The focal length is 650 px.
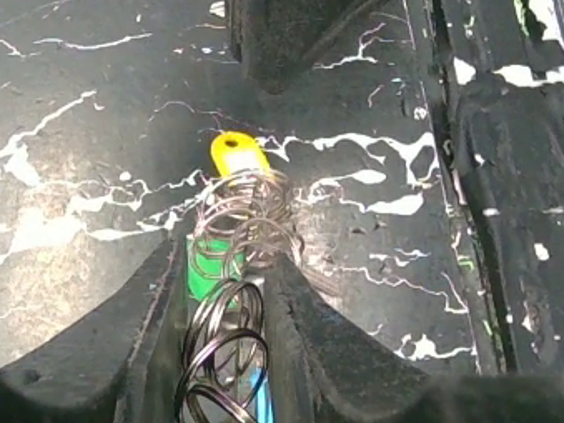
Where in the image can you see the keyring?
[232, 407]

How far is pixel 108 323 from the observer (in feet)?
0.311

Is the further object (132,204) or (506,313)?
(506,313)

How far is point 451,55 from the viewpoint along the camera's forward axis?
32.9cm

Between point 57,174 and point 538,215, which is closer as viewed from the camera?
point 57,174

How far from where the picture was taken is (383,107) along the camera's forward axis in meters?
0.313

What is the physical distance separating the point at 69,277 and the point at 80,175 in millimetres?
44

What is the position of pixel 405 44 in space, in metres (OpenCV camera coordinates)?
(0.060, -0.083, 0.324)

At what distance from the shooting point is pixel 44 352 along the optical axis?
8.5 cm

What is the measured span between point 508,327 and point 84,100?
215mm

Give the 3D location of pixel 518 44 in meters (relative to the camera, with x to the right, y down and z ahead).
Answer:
(0.120, -0.085, 0.337)

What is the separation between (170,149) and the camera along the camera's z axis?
0.289 m

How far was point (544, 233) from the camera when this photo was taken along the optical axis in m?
0.314

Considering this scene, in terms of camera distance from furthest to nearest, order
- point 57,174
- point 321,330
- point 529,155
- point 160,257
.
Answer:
point 529,155 → point 57,174 → point 160,257 → point 321,330

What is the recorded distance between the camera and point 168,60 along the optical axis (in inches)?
11.80

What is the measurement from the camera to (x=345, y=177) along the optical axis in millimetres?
300

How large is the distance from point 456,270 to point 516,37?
12.9cm

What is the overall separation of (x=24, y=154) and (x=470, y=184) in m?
0.204
